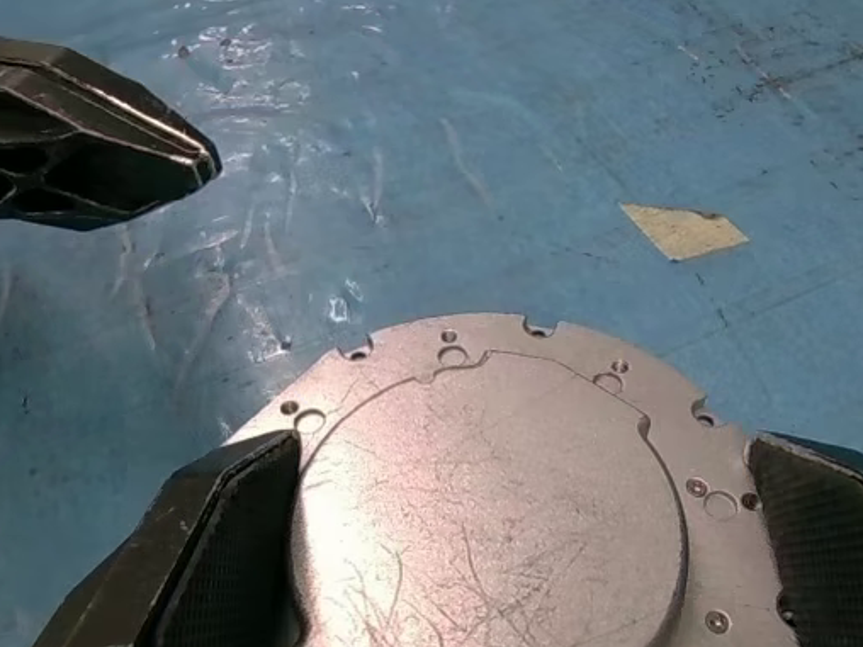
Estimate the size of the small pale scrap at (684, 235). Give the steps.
Physical span: about 2.9 cm
Edge pixels: (642, 231), (747, 241)
Apparent span = sqrt((747 - 642)^2 + (241 - 231)^2) = 105 px
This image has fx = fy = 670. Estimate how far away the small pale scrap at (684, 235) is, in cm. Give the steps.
Distance from the camera = focal length * physical span / apparent span = 670 * 2.9 / 105 = 18.5 cm
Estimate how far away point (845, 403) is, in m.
0.154
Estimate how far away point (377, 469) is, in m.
0.094
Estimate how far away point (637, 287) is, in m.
0.179
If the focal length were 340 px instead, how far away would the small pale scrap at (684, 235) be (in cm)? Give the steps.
Distance from the camera = focal length * physical span / apparent span = 340 * 2.9 / 105 = 9.4 cm
